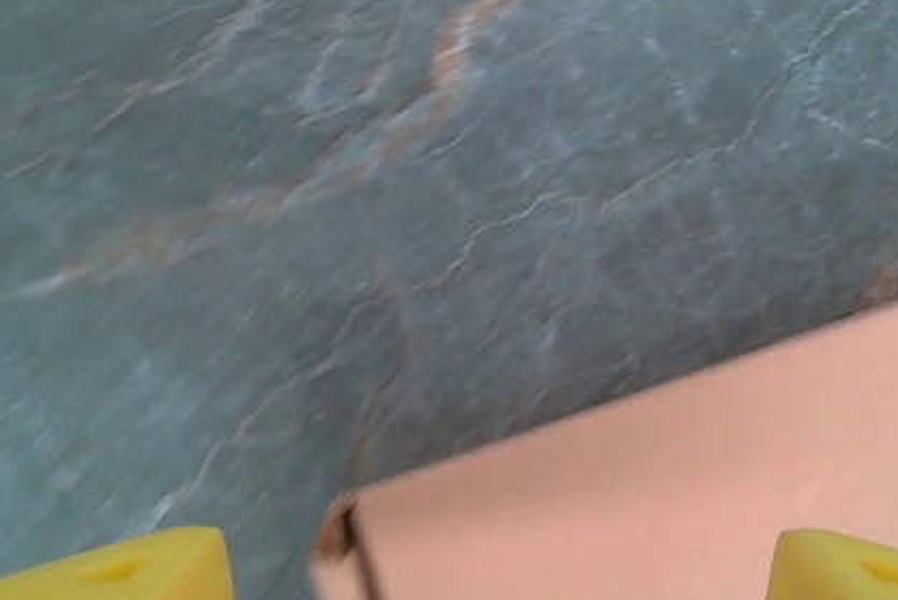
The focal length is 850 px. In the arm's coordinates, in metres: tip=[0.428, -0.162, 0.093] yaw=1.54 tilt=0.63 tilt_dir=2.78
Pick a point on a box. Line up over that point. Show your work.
Box: at (544, 596)
Where the gripper would land: (440, 507)
Offset right in the picture ≈ 0.017 m
Offset up in the picture ≈ -0.014 m
Picture right, in the arm's axes = (cos(yaw), sin(yaw)) = (cos(1.54), sin(1.54)) = (0.031, 1.000)
Picture up, in the arm's axes = (-sin(yaw), cos(yaw)) = (-1.000, 0.031)
Move = offset right × picture right + offset up × picture up = 0.017 × (0.031, 1.000) + (-0.014) × (-1.000, 0.031) = (0.015, 0.017) m
New position = tip + move = (0.428, -0.162) + (0.015, 0.017) = (0.443, -0.145) m
Distance to move = √(0.015² + 0.017²) = 0.023 m
Lined up to begin with (within 0.02 m)? 0.023 ≥ 0.02, so no
